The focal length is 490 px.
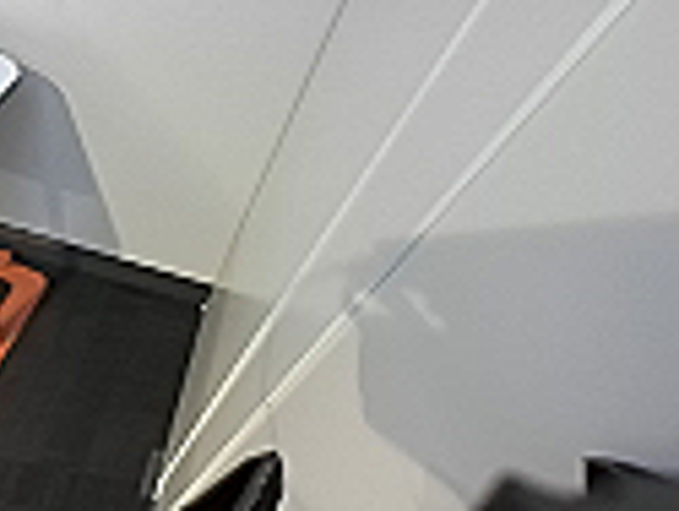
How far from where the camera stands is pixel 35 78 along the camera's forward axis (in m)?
0.939

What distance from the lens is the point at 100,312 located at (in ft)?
4.333

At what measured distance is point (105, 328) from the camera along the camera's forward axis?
1297 millimetres

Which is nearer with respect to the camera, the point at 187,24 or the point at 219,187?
the point at 187,24

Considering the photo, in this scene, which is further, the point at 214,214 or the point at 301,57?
the point at 214,214

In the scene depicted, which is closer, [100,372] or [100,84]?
[100,84]

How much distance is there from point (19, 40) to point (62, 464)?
0.866 metres

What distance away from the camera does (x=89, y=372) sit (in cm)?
120.6

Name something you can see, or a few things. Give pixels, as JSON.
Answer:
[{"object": "rigid door panel", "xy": [545, 274]}]

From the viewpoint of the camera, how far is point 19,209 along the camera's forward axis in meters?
1.203

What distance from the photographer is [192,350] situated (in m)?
1.376

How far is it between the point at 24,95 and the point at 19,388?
0.652m

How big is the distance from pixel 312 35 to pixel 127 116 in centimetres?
41.8

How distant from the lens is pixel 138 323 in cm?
135.1

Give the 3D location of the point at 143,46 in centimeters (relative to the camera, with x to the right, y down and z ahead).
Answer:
(-35.2, -37.7, 88.6)

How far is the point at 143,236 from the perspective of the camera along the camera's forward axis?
1269mm

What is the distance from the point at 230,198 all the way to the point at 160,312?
0.467 metres

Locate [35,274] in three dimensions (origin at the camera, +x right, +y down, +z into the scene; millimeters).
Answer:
(-816, 51, 1303)
